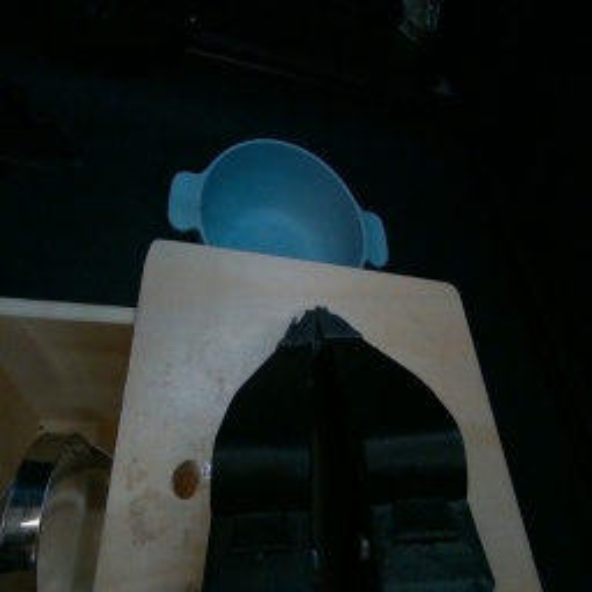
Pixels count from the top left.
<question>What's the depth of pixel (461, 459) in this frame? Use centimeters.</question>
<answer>The camera is 7.1 centimeters from pixel (461, 459).</answer>
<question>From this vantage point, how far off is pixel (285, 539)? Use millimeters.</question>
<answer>68 millimeters from the camera.</answer>
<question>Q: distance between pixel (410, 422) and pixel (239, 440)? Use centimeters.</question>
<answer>Roughly 3.6 centimeters in a straight line.</answer>
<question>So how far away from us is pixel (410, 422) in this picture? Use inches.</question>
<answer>Approximately 3.0 inches.</answer>
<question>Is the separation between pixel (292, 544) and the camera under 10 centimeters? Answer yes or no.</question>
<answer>Yes</answer>
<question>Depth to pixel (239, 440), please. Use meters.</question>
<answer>About 0.074 meters.</answer>
